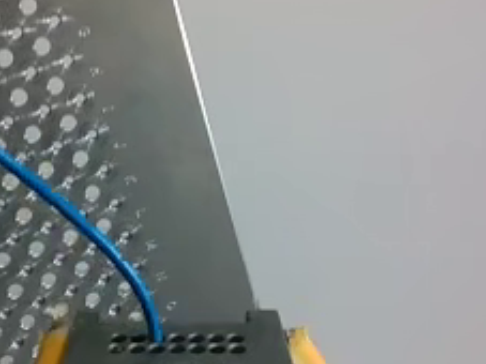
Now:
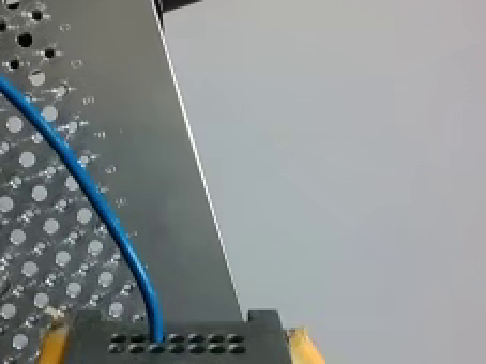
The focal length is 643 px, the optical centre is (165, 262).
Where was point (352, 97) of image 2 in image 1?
out of view
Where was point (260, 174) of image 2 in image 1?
[250, 48]
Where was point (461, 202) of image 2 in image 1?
[465, 83]
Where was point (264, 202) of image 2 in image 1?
[254, 80]
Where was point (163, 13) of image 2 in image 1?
out of view
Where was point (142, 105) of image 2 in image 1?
out of view
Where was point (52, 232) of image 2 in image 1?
[21, 104]
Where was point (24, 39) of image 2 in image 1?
out of view
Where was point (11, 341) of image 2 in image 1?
out of view
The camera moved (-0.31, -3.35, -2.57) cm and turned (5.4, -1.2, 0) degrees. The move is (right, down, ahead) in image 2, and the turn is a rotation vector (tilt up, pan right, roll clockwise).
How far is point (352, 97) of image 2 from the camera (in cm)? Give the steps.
Same point in image 1: out of view, so can't triangulate
Estimated depth ≈ 41.9 cm
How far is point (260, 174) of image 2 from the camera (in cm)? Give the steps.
Same point in image 1: (250, 48)
Lens distortion: small
Corrected for the turn = (250, 48) rotated by (-5.4, 1.2, 0) degrees = (261, 113)
Shift in y = 113 - 174 = -61 px
Pixels from centre = 113 - 262 = -149 px
Depth = (focal length · move down - pixels from centre · move ahead) / shift = (643 · (-3.35) - (-149) · (-2.57)) / (-61) = (-2154.05 - 382.93) / (-61) = -2536.98 / (-61) = 41.6 cm
